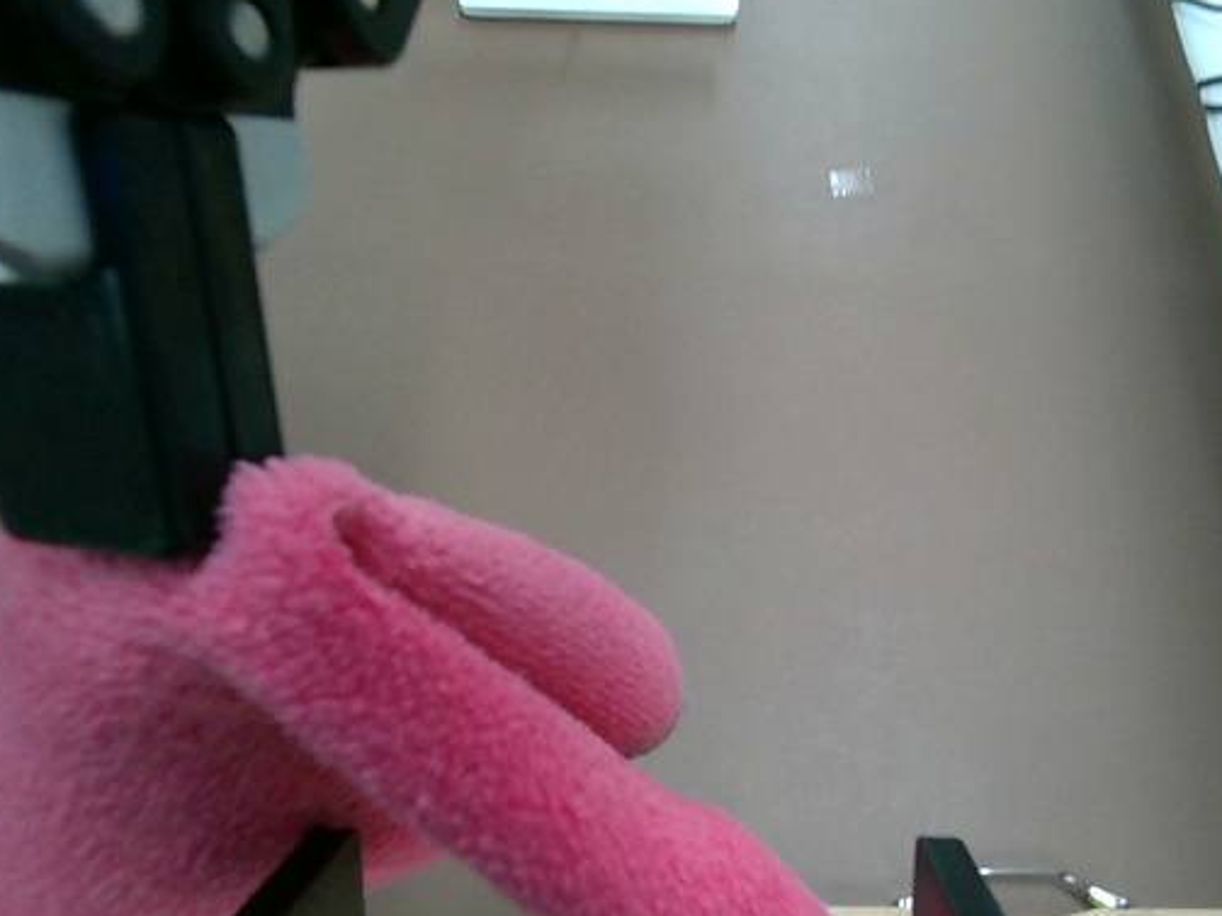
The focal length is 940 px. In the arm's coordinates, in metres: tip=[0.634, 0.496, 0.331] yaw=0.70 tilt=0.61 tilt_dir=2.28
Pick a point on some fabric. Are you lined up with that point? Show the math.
Fabric: at (387, 666)
Going straight down, the gripper lands at: (646, 856)
Error right in the image: about -0.026 m
Error up in the image: about 0.011 m
Image right, in the arm's axes = (cos(yaw), sin(yaw)) = (cos(0.70), sin(0.70)) = (0.765, 0.644)
Image up, in the arm's axes = (-sin(yaw), cos(yaw)) = (-0.644, 0.765)
Move = error right * image right + error up * image up = -0.026 * (0.765, 0.644) + 0.011 * (-0.644, 0.765) = (-0.027, -0.008) m
Target = tip + move = (0.634, 0.496) + (-0.027, -0.008) = (0.607, 0.488) m
Length of the move = sqrt((-0.027)^2 + (-0.008)^2) = 0.028 m
Lined up (within 0.02 m)? 0.028 >= 0.02, so no
